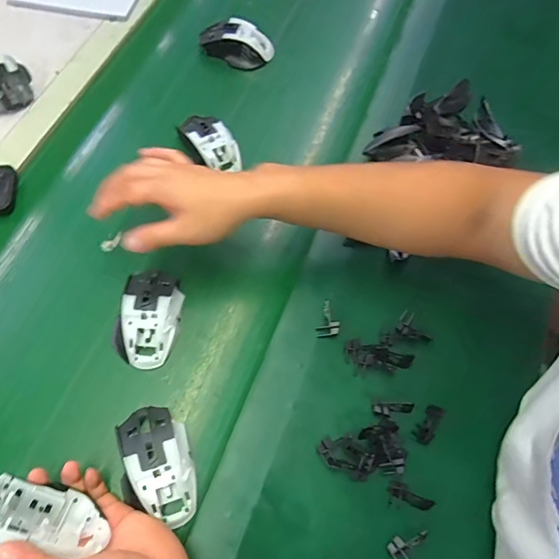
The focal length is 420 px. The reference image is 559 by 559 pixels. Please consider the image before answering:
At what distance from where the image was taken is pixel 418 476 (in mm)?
431

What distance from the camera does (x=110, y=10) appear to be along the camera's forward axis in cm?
72.1

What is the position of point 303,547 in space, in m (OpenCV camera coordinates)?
(0.022, 0.259, 0.382)

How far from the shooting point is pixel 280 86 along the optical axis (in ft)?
2.156

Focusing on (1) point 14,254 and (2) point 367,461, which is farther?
(1) point 14,254

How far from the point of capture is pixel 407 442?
448 millimetres

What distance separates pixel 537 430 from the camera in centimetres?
36.3

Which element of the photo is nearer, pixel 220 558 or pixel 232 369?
pixel 220 558

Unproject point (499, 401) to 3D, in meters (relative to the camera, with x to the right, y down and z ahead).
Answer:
(0.225, 0.130, 0.454)

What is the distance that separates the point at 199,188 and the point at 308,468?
0.303 meters

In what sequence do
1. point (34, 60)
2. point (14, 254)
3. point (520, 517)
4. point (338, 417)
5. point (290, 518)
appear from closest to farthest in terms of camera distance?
point (520, 517) < point (290, 518) < point (338, 417) < point (14, 254) < point (34, 60)

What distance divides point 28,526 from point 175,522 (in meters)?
0.130

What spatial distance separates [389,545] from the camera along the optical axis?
391 mm

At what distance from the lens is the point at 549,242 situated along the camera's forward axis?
346 mm

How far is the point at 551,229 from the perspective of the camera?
34.5cm

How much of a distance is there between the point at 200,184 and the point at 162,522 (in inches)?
12.99

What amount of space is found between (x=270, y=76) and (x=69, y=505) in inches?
24.65

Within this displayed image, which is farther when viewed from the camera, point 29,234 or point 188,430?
point 29,234

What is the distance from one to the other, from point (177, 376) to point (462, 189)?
0.346 metres

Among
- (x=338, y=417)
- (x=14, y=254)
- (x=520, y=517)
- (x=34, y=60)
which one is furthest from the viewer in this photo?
(x=34, y=60)

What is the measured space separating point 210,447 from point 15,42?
685mm

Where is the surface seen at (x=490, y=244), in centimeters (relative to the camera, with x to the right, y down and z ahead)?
(19.8, -3.0, 43.2)

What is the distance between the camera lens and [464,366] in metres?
0.470
